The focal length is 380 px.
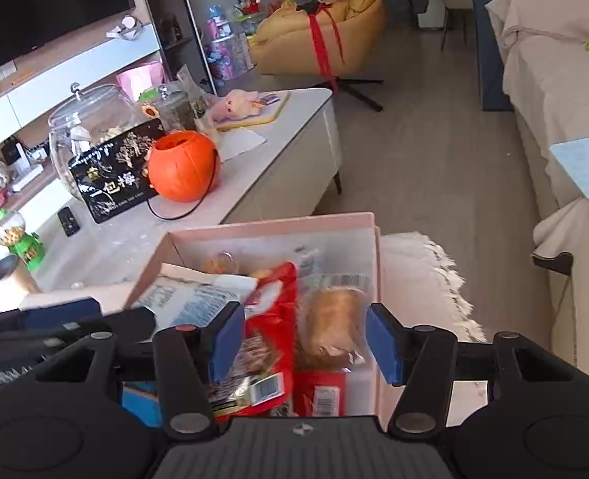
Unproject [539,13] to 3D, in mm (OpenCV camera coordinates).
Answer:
(956, -869, 1067)

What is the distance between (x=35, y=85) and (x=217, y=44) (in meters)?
1.759

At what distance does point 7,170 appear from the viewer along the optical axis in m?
1.578

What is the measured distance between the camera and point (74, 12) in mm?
1619

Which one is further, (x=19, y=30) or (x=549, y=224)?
(x=19, y=30)

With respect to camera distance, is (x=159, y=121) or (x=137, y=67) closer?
(x=159, y=121)

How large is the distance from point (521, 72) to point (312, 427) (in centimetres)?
146.1

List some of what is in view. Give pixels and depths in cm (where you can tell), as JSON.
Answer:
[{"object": "white coffee table", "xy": [288, 161], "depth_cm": 89.9}, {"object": "glass jar", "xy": [92, 120]}, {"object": "fringed cloth", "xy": [426, 275], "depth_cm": 31.7}, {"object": "black snack bag", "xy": [113, 181], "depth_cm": 77.2}, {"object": "clear-wrapped bread", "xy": [330, 320]}, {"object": "orange pumpkin pot", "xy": [182, 172], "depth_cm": 69.0}]

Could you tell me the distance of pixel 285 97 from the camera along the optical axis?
112.9 centimetres

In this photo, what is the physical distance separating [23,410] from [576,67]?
4.234 feet

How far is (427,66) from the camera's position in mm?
2373

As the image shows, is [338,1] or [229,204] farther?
[338,1]

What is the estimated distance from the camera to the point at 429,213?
118.5 cm

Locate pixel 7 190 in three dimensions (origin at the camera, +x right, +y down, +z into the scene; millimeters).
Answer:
(-1485, -231, 1558)

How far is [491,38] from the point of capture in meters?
1.416

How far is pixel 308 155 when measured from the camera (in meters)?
1.004

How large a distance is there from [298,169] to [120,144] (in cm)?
43.8

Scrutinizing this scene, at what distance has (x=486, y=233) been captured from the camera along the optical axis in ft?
3.449
